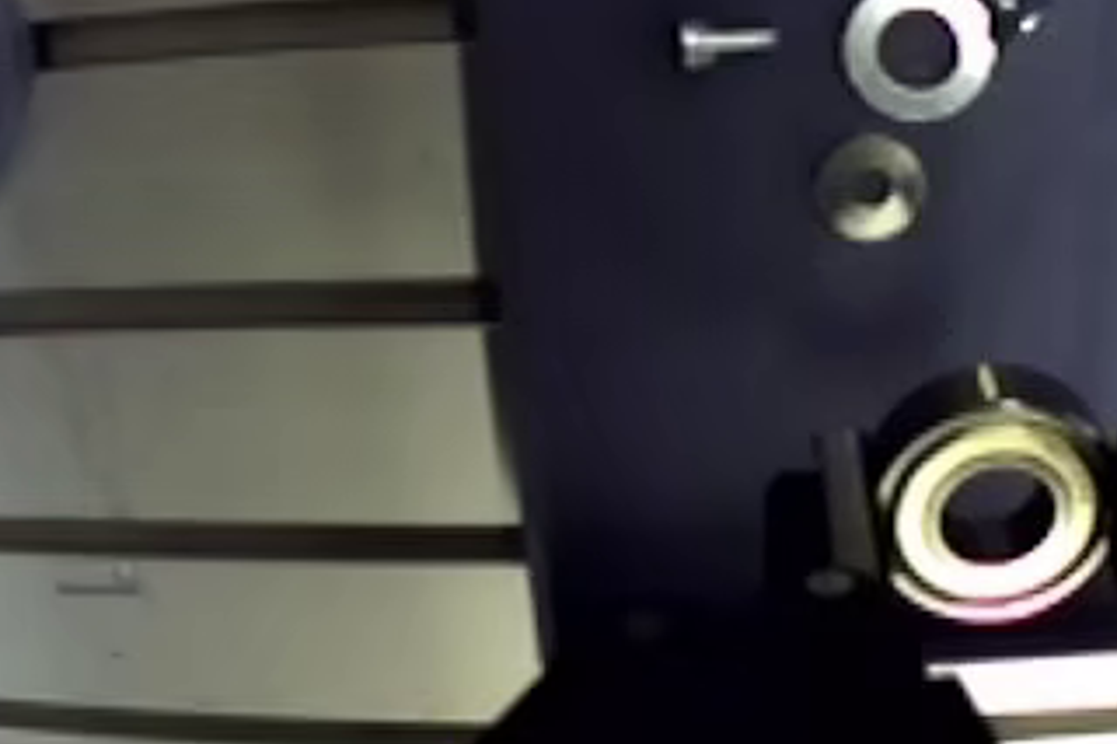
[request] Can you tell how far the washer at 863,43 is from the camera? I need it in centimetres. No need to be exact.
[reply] 20 cm
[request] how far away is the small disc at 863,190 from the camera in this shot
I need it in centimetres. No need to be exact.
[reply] 21 cm
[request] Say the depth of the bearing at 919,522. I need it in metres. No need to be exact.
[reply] 0.17 m
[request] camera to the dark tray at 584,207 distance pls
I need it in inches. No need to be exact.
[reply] 8 in
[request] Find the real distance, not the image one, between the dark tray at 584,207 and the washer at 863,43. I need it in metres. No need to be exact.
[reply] 0.05 m
